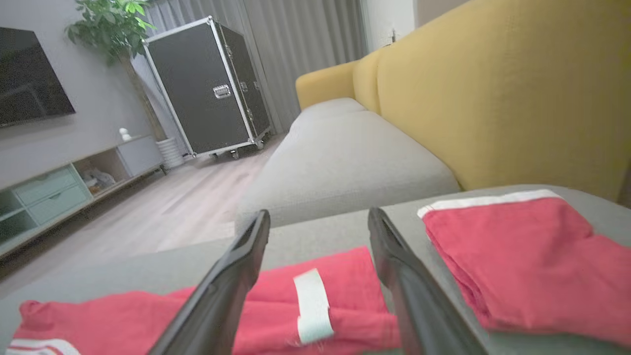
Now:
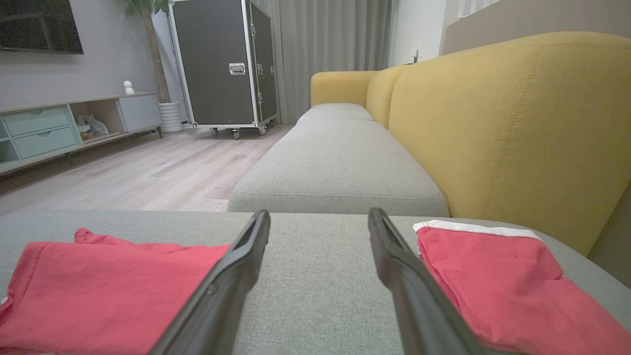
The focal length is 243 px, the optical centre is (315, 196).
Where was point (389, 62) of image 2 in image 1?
[369, 49]
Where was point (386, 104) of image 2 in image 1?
[373, 91]
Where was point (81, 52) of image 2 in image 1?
[73, 111]
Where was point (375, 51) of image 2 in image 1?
[353, 42]
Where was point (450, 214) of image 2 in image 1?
[460, 186]
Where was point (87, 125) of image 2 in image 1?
[93, 179]
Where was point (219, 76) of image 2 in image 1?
[207, 103]
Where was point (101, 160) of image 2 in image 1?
[114, 209]
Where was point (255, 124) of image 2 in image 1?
[251, 141]
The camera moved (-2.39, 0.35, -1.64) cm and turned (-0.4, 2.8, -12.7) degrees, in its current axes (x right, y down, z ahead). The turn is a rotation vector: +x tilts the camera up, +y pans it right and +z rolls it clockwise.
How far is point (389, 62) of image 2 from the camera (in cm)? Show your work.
In image 1: (369, 49)
Lens distortion: small
Without the rotation = (369, 49) rotated by (0.4, -2.8, 12.7) degrees = (388, 63)
Shift in x = 388 − 389 = -1 px, too small to triangulate
Estimated depth ≈ 302.8 cm
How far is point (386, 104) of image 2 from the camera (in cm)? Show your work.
In image 1: (373, 91)
Lens distortion: small
Without the rotation = (373, 91) rotated by (0.4, -2.8, 12.7) degrees = (382, 104)
Shift in x = 382 − 386 = -4 px, too small to triangulate
Estimated depth ≈ 151.8 cm
